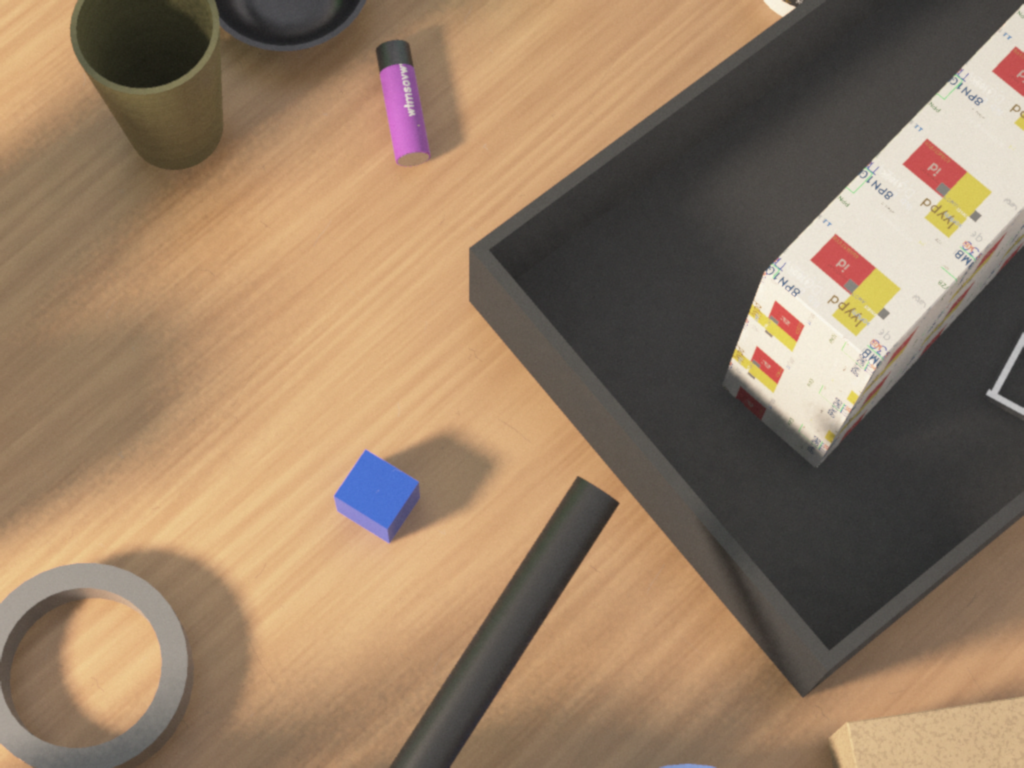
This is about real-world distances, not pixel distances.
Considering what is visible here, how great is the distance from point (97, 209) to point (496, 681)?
0.358 meters

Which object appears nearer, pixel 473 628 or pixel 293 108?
pixel 473 628

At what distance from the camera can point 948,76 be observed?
3.677ft

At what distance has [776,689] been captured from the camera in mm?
1022

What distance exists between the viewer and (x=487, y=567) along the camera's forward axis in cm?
103.8

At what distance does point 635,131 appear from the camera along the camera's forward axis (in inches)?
40.50

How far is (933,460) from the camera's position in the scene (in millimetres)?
1056

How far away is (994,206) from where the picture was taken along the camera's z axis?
92.1 cm

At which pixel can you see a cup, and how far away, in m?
(152,60), 1.083 m

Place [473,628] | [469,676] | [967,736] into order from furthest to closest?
[473,628] > [967,736] > [469,676]

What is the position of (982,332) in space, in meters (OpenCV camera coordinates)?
(0.240, -0.026, 1.077)

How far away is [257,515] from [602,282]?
0.211 m

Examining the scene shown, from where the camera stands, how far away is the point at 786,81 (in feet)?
3.668

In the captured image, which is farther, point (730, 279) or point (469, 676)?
point (730, 279)

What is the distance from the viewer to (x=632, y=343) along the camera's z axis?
107.2 centimetres

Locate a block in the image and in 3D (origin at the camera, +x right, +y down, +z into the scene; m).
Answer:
[377, 496], at (-0.065, 0.054, 1.017)

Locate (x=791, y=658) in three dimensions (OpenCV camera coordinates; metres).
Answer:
(0.131, 0.129, 0.991)

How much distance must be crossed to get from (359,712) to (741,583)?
0.638 feet

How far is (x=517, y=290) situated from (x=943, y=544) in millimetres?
247
